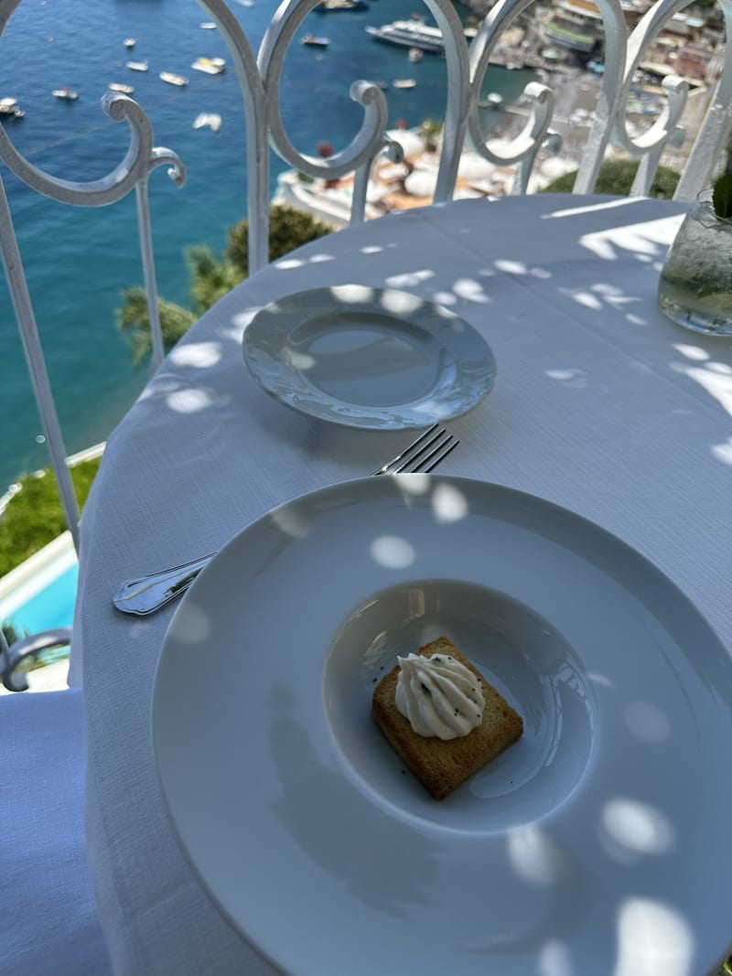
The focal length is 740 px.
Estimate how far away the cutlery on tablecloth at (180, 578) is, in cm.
42.4
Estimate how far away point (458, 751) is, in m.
0.369
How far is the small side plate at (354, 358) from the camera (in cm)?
58.8
